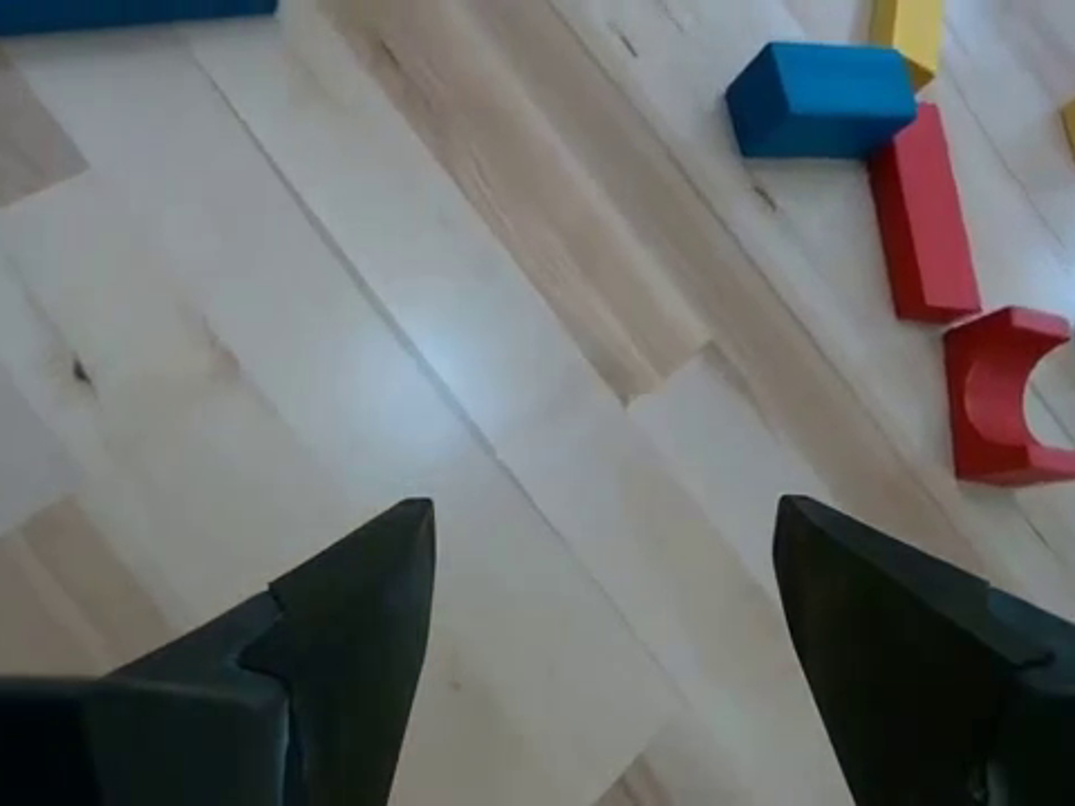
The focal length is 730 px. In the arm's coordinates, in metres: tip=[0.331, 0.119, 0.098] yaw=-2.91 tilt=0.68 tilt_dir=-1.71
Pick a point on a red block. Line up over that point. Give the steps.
Red block: pixel (910, 169)
Going straight down, the gripper lands at: (469, 566)
Gap right in the picture ≈ 0.168 m
Gap up in the picture ≈ 0.155 m
Picture right, in the arm's axes = (cos(yaw), sin(yaw)) = (cos(-2.91), sin(-2.91)) = (-0.973, -0.230)
Picture up, in the arm's axes = (-sin(yaw), cos(yaw)) = (0.230, -0.973)
Move = gap right × picture right + gap up × picture up = 0.168 × (-0.973, -0.230) + 0.155 × (0.230, -0.973) = (-0.128, -0.189) m
Target = tip + move = (0.331, 0.119) + (-0.128, -0.189) = (0.203, -0.070) m
Length of the move = √((-0.128)² + (-0.189)²) = 0.228 m
Lined up before the move (within 0.02 m)? 0.228 ≥ 0.02, so no
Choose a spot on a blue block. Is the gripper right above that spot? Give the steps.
Blue block: pixel (820, 99)
Going straight down, the gripper lands at: (469, 566)
Gap right in the picture ≈ 0.115 m
Gap up in the picture ≈ 0.162 m
Picture right, in the arm's axes = (cos(yaw), sin(yaw)) = (cos(-2.91), sin(-2.91)) = (-0.973, -0.230)
Picture up, in the arm's axes = (-sin(yaw), cos(yaw)) = (0.230, -0.973)
Move = gap right × picture right + gap up × picture up = 0.115 × (-0.973, -0.230) + 0.162 × (0.230, -0.973) = (-0.075, -0.184) m
Target = tip + move = (0.331, 0.119) + (-0.075, -0.184) = (0.256, -0.065) m
Length of the move = √((-0.075)² + (-0.184)²) = 0.199 m
Lined up (within 0.02 m)? 0.199 ≥ 0.02, so no
